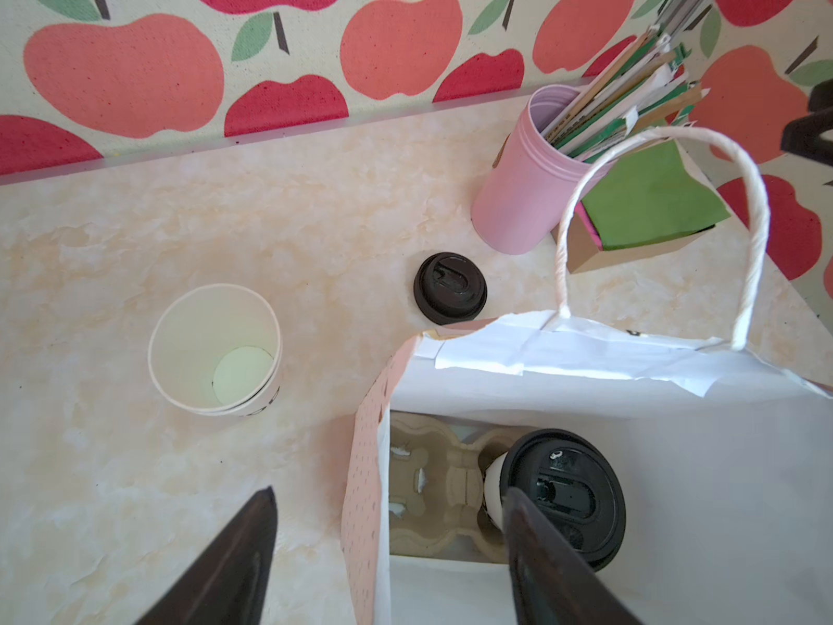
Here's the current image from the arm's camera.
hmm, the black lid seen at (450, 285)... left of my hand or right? Right
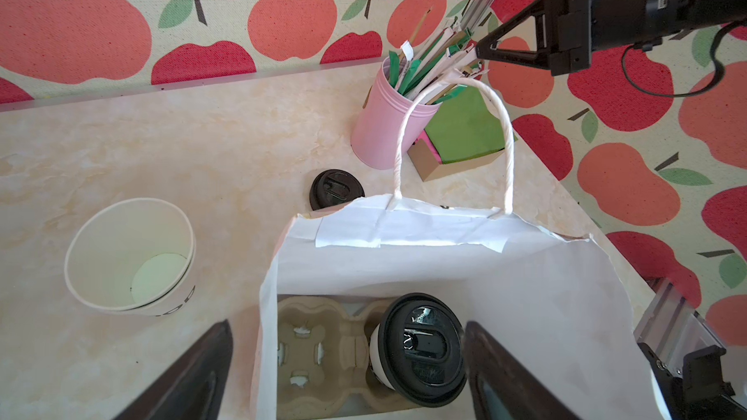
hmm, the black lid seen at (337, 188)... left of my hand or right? Left
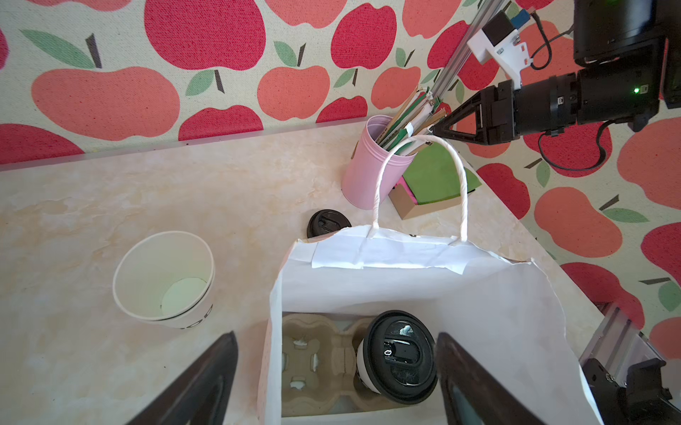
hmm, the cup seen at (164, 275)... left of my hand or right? Left
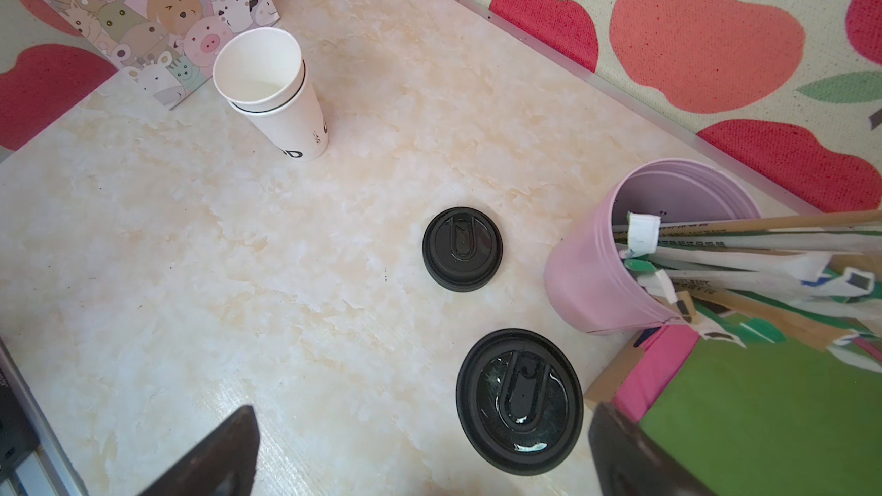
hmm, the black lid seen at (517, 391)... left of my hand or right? Right
